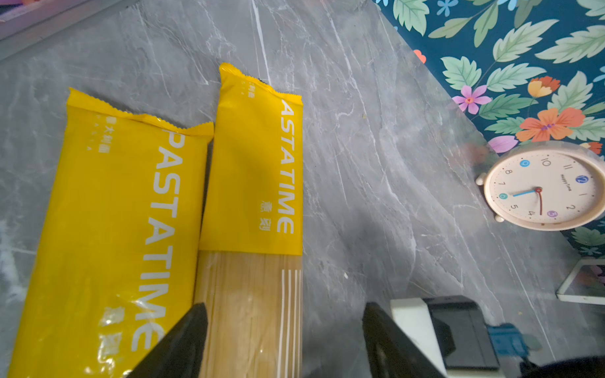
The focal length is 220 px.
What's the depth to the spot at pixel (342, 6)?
roughly 13.4 inches
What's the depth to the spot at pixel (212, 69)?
roughly 8.1 inches
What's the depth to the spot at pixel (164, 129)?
roughly 5.9 inches
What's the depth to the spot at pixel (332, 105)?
roughly 10.9 inches
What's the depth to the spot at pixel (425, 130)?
roughly 14.5 inches
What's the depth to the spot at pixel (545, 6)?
roughly 13.6 inches
